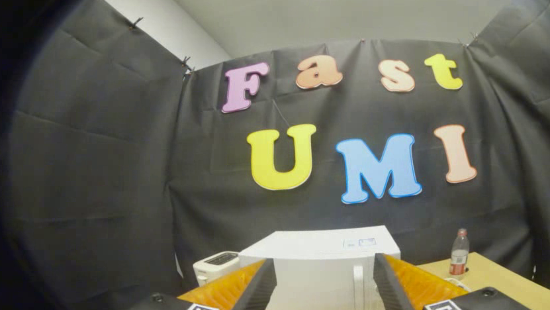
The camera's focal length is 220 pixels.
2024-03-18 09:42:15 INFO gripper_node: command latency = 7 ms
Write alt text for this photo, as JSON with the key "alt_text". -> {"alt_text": "Wrist camera view of a gripper facing a white box-shaped object, with colorful letters on a black backdrop behind it."}
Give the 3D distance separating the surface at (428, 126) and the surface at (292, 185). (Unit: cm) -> Approximately 78 cm.
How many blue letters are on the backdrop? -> There is one blue letter on the backdrop.
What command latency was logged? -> The logged command latency was 7 ms.
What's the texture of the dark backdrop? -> The dark backdrop looks like fabric with wrinkles and creases.
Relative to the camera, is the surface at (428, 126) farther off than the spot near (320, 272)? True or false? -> True.
